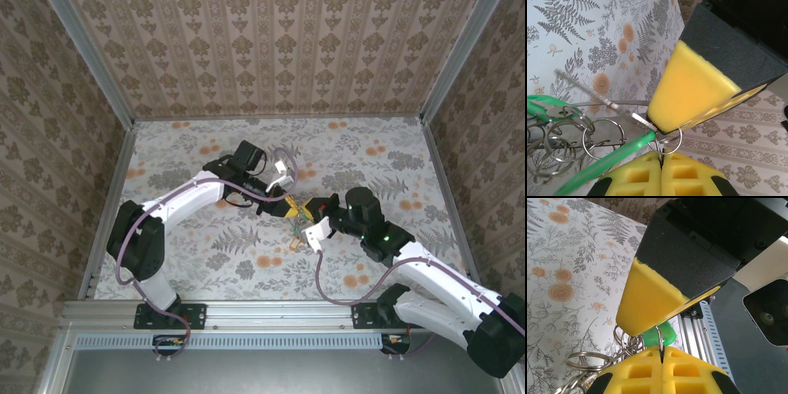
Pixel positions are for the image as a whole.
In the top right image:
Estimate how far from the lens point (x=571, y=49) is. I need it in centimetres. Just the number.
25
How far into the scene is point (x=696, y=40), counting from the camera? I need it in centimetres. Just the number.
7
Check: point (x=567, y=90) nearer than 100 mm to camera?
No.
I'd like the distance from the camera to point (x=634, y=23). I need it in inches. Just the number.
15
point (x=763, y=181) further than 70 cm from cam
No.
